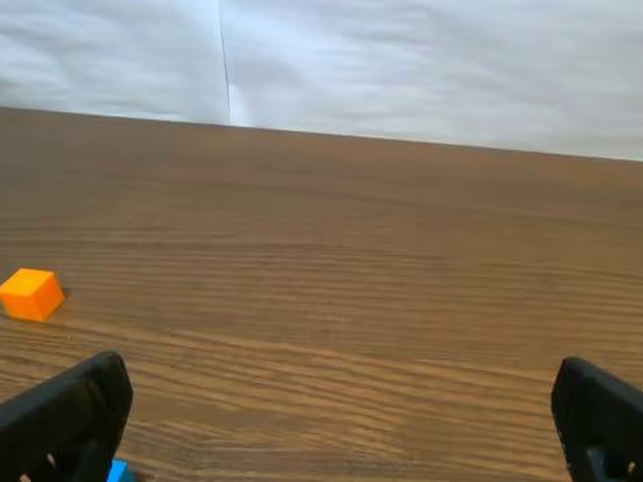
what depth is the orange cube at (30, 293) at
0.306 m
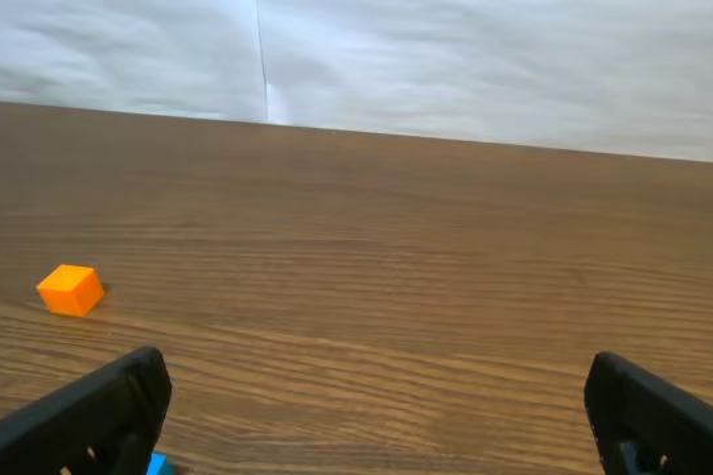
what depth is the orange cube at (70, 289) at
0.306 m
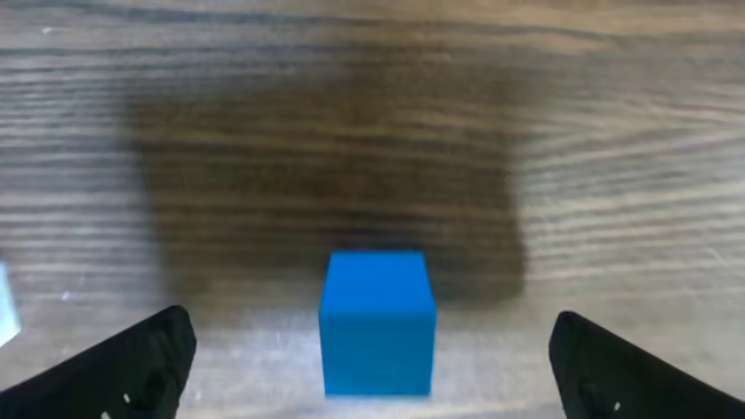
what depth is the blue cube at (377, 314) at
0.082 m
